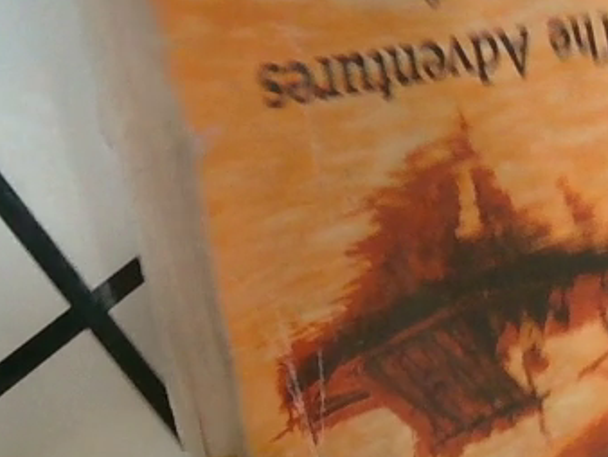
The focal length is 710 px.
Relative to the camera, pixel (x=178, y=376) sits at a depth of 0.102 m.
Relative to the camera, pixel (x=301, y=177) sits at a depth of 0.097 m.
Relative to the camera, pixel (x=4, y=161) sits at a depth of 0.101 m.
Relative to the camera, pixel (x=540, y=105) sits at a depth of 0.119 m.
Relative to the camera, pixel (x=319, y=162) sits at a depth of 0.099 m.
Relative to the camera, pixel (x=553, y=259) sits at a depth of 0.117 m.
